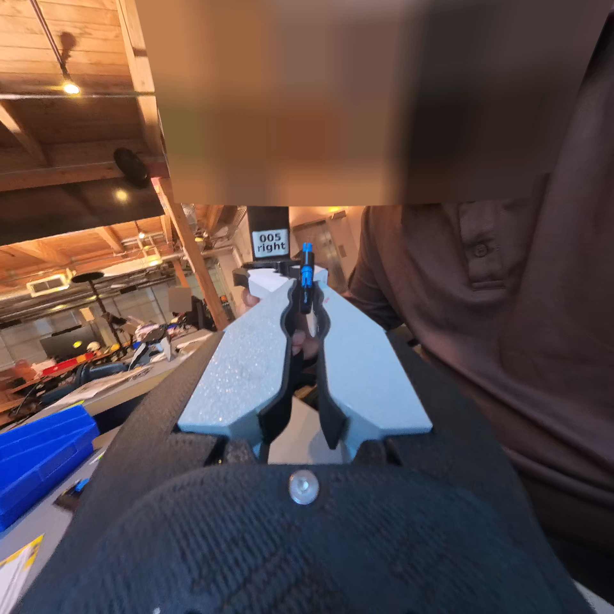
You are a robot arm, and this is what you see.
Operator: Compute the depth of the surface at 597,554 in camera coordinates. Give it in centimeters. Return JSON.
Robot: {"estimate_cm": 19.4}
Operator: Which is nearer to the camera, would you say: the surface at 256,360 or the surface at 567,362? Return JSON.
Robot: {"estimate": "surface at 256,360"}
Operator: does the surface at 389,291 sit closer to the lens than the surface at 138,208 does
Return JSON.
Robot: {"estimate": true}
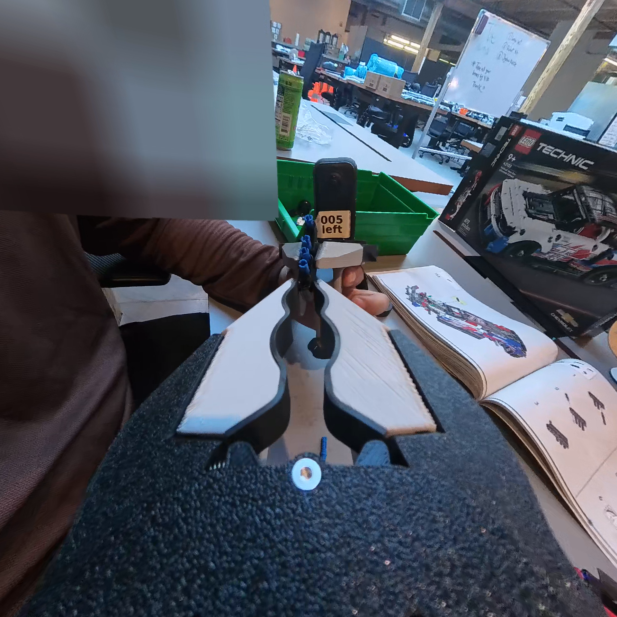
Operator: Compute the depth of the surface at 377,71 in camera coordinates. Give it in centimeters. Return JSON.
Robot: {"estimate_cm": 301.6}
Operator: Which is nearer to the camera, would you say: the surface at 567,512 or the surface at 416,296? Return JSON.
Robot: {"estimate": "surface at 567,512"}
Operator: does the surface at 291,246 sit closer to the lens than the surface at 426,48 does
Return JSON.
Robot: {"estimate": true}
